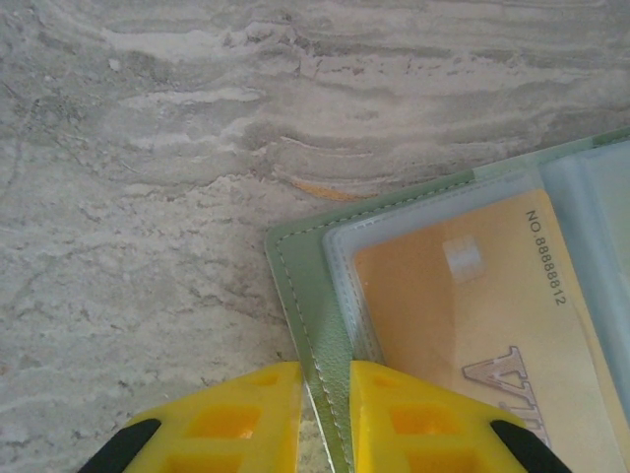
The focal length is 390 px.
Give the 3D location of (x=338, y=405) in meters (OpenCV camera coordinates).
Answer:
(0.004, 0.040, 0.093)

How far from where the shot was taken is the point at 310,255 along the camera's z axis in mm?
94

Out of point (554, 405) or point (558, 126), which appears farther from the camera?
point (558, 126)

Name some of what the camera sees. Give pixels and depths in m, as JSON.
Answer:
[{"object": "tan card", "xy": [463, 325], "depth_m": 0.091}, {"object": "card holder", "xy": [295, 261], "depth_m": 0.094}]

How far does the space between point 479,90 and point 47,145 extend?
0.113 meters

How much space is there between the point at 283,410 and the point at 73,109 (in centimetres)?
8.2

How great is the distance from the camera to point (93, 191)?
0.089 meters

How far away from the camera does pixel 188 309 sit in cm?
9.1

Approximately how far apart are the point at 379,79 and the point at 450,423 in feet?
0.277

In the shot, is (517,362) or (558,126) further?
(558,126)

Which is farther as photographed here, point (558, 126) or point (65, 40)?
point (558, 126)

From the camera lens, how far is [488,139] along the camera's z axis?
110mm

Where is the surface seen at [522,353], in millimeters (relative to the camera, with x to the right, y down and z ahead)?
(49, 28, 93)

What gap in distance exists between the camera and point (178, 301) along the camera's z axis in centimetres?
9.1

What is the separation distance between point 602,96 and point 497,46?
0.038 m

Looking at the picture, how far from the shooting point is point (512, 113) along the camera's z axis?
11.2 cm

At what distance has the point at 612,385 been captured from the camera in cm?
9.5

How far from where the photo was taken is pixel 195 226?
0.093 metres
